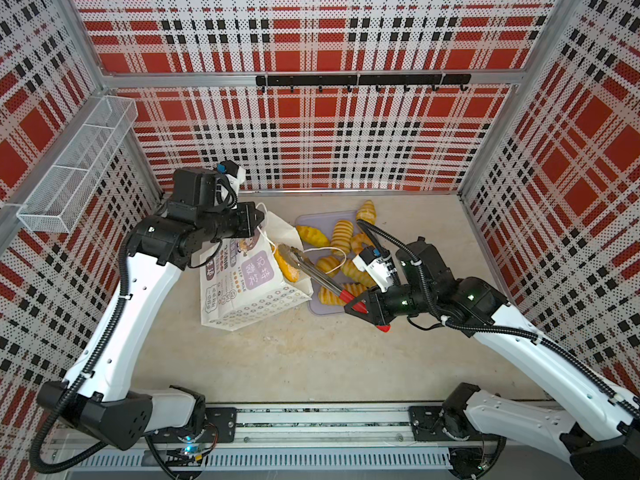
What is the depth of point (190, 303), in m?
0.947
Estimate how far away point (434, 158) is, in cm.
117.5
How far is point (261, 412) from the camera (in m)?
0.782
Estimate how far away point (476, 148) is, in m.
1.127
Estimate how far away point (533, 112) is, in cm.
91.6
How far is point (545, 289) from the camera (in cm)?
87.3
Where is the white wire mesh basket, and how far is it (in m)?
(56, 203), 0.693 m
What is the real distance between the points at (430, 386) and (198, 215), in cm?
70.4
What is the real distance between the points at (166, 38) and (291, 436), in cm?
103.0
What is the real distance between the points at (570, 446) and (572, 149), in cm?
65.8
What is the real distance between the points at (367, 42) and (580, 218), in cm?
67.8
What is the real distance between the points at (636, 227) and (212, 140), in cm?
110.5
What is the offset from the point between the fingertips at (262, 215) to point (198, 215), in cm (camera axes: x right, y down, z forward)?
-8.8, 0.4, -16.1
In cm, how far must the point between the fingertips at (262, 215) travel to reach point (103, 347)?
38.1
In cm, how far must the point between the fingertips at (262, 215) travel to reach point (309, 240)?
39.3
